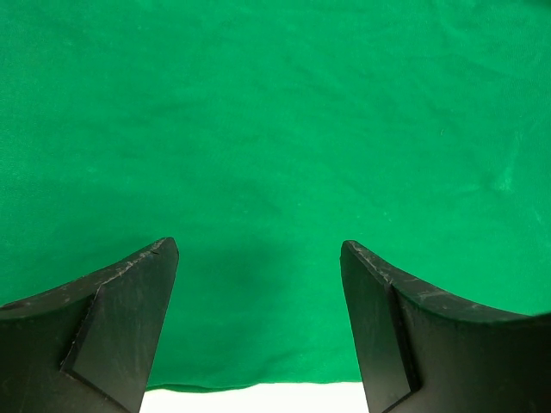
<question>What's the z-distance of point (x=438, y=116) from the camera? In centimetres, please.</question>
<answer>~23.1 centimetres</answer>
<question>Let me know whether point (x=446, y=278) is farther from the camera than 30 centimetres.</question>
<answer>Nope</answer>
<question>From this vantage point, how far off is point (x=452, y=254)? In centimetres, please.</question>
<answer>~23.9 centimetres</answer>
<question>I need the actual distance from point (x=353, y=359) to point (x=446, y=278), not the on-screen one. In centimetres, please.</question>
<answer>~8.8 centimetres</answer>
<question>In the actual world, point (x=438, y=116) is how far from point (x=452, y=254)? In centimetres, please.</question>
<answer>~9.7 centimetres</answer>
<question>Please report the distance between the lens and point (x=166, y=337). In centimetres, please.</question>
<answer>~18.3 centimetres</answer>
